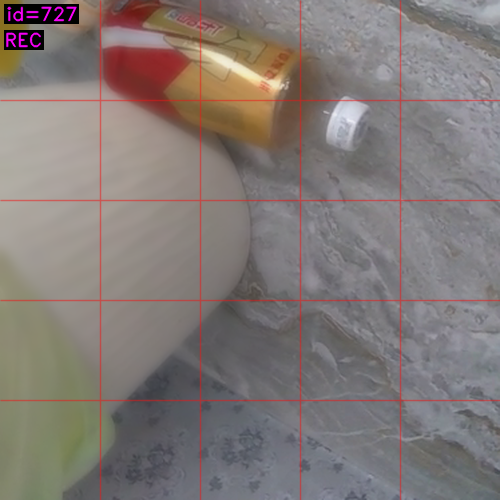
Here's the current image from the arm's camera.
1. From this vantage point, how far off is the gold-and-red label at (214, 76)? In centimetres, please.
31.5 cm
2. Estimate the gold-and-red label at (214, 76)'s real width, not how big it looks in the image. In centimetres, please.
6.5 cm
